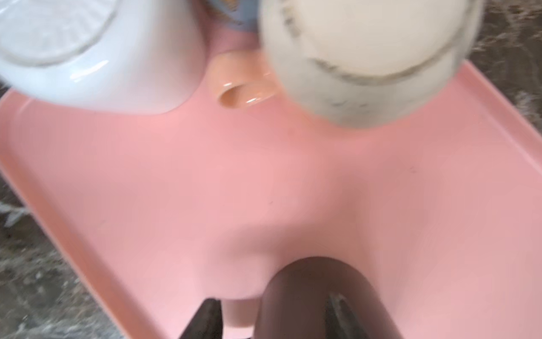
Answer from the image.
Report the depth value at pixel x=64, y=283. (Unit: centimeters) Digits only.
21.3
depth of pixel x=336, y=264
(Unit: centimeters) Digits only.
18.6
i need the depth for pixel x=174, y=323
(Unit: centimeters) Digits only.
20.4
